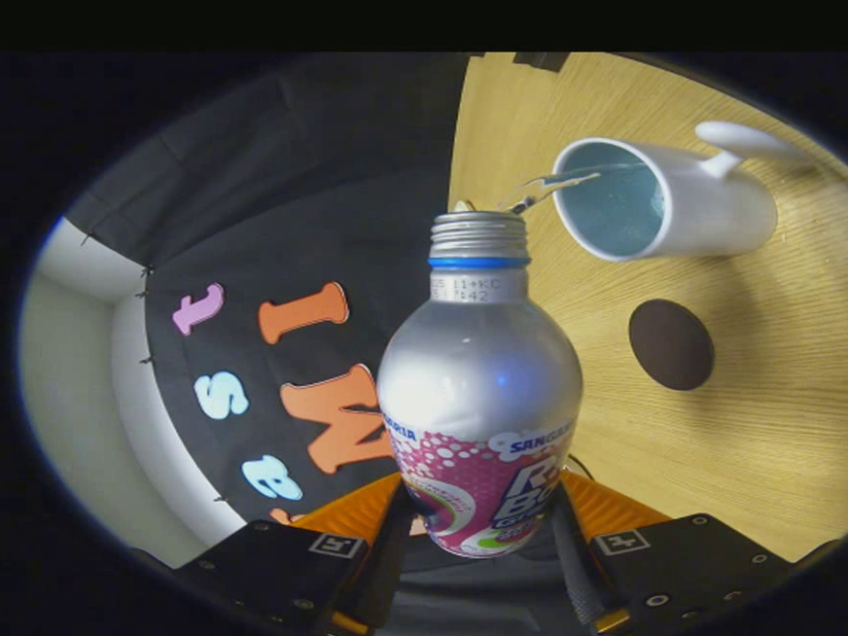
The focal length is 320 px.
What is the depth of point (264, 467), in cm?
78.1
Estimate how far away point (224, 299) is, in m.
0.701
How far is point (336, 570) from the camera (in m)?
0.059
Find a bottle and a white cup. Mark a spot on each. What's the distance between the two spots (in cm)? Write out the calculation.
Bottle: pixel (481, 372), depth ~ 8.0 cm
White cup: pixel (676, 207), depth ~ 9.1 cm
Offset in the image plane ~ 10.7 cm
Depth offset = 9.1 - 8.0 = 1.1 cm
Distance = sqrt(offset in the image plane**2 + depth offset**2) = sqrt(10.7**2 + 1.1**2) = 10.8 cm
